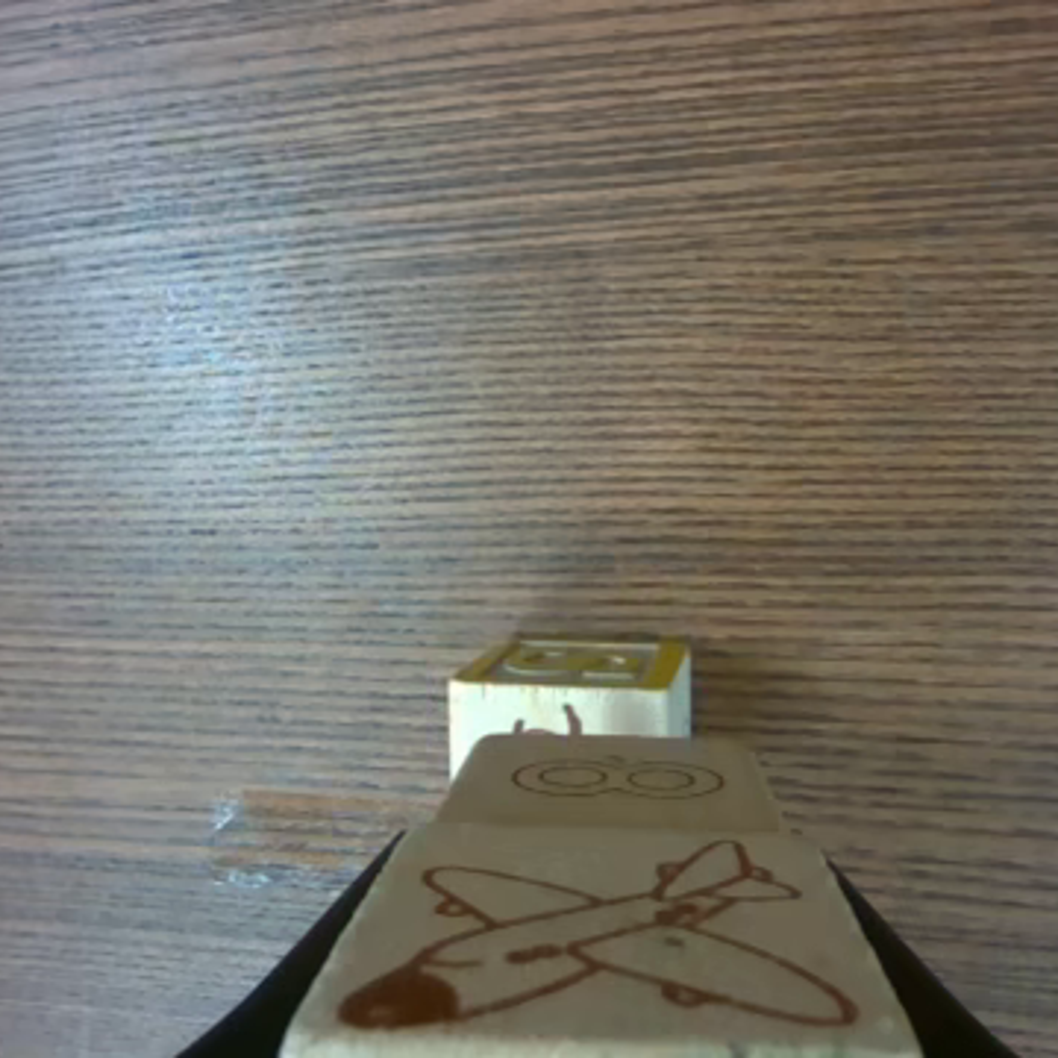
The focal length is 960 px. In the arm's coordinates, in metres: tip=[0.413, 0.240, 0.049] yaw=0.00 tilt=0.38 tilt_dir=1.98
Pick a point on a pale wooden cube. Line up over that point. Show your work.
Pale wooden cube: pixel (559, 686)
Where the gripper would land: (665, 714)
Error right in the picture ≈ -0.011 m
Error up in the picture ≈ 0.012 m
Picture right, in the arm's axes = (cos(yaw), sin(yaw)) = (cos(0.00), sin(0.00)) = (1.000, 0.000)
Picture up, in the arm's axes = (-sin(yaw), cos(yaw)) = (0.000, 1.000)
Move = error right × picture right + error up × picture up = -0.011 × (1.000, 0.000) + 0.012 × (0.000, 1.000) = (-0.011, 0.012) m
Target = tip + move = (0.413, 0.240) + (-0.011, 0.012) = (0.402, 0.252) m
Length of the move = √((-0.011)² + 0.012²) = 0.016 m
Already lined up (within 0.02 m)? 0.016 < 0.02, so yes
